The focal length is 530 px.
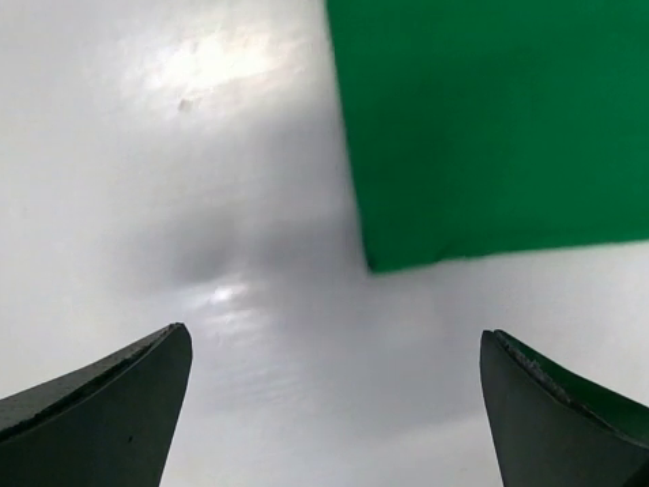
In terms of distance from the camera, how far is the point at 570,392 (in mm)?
92

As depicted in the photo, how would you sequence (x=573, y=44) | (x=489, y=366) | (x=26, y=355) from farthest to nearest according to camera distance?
(x=26, y=355)
(x=573, y=44)
(x=489, y=366)

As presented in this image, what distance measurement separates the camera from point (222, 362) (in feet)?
0.74

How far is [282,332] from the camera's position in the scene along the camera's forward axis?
22.3 centimetres

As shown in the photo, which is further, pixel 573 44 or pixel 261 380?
pixel 261 380

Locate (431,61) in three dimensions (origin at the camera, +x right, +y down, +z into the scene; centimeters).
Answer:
(4.0, -6.7, 20.0)

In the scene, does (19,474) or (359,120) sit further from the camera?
(359,120)

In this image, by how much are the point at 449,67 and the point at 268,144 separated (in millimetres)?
74

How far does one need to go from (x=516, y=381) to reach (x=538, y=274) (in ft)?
0.39

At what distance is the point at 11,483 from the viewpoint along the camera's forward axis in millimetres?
74

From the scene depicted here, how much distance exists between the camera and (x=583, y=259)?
0.22 meters

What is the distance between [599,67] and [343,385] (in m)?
0.16

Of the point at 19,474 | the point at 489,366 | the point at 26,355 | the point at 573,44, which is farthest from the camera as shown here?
the point at 26,355

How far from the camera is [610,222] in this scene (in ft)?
0.71

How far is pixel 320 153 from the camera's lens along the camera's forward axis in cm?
20.6

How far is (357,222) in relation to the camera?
21.4 cm

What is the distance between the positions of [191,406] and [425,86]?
16.3 centimetres

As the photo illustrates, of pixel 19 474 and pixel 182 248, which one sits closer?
pixel 19 474

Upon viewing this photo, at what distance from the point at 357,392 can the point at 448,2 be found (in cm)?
16.0

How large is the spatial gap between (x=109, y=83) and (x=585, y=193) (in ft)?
0.62

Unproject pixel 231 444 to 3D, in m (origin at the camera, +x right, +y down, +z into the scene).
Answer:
(-0.041, 0.089, 0.234)

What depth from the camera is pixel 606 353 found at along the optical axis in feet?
0.77

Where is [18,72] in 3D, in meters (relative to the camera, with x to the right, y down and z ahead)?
(-0.106, -0.059, 0.194)
